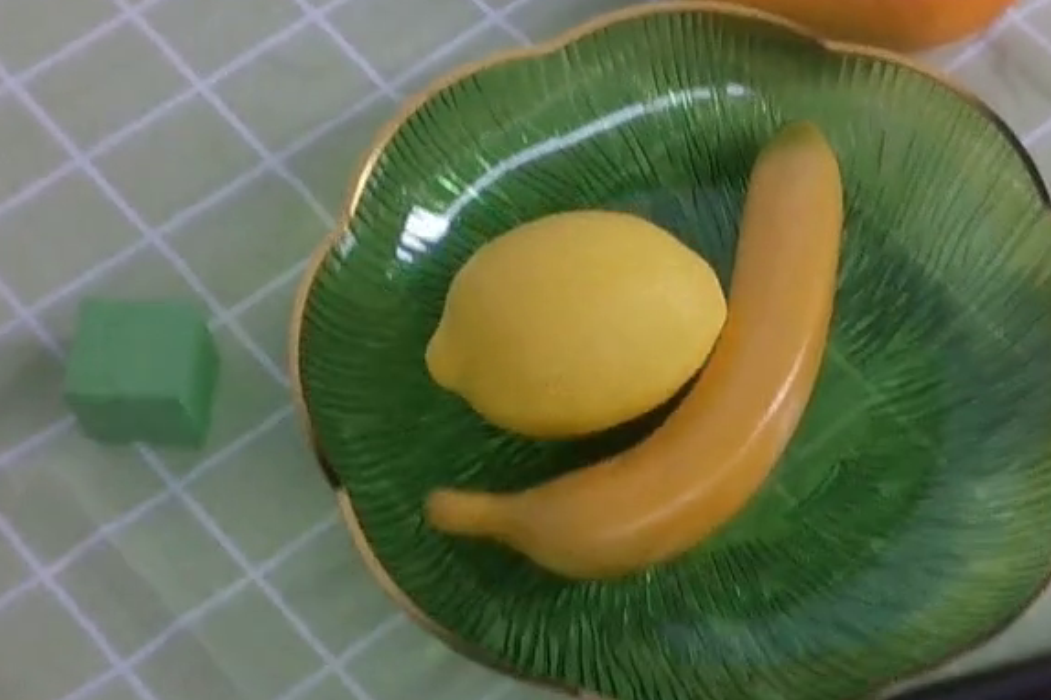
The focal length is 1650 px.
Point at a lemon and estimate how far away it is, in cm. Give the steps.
Position in the image: (581, 319)
Edge pixels: (503, 426), (648, 221)
Apparent size = sqrt((648 - 503)**2 + (426 - 221)**2) = 251 px
Physical size ~ 7.6 cm
Distance = focal length * physical size / apparent size = 1650 * 7.6 / 251 = 50.0 cm
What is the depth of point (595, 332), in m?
0.470
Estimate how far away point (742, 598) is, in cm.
52.7
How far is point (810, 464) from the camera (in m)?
0.544
